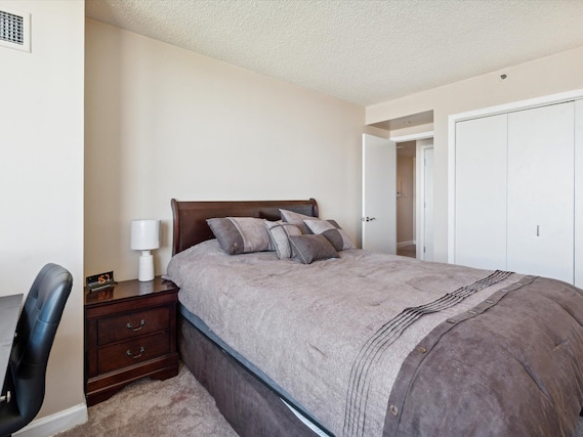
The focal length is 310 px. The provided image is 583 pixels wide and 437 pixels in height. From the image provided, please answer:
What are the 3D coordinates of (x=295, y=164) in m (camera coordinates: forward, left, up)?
(3.61, -0.04, 0.64)

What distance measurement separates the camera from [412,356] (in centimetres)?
96

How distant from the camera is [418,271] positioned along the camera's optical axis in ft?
6.67

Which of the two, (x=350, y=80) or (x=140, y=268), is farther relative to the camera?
(x=350, y=80)

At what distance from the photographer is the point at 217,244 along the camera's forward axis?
255cm

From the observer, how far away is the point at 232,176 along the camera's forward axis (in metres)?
3.03

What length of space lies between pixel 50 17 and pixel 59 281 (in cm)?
154

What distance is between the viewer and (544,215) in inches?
125

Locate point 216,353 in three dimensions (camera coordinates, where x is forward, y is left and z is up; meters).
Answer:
(1.79, 0.44, -0.80)

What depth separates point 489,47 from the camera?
281cm

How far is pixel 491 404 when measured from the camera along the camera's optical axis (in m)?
0.80

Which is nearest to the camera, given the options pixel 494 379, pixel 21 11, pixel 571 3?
pixel 494 379

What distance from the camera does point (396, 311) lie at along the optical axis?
4.23 feet

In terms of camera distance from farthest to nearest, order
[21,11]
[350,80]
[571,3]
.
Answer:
[350,80]
[571,3]
[21,11]

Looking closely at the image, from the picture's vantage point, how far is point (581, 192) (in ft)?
9.76

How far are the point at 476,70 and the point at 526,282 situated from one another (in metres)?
2.57

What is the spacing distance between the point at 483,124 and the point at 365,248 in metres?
1.97

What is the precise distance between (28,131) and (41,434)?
163 cm

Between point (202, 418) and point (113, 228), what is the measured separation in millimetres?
1504

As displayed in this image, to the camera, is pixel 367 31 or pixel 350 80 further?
pixel 350 80

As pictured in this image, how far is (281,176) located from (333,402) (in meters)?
2.68

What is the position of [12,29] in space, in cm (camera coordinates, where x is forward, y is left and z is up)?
(154, 144, 98)

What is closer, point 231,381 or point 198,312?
point 231,381
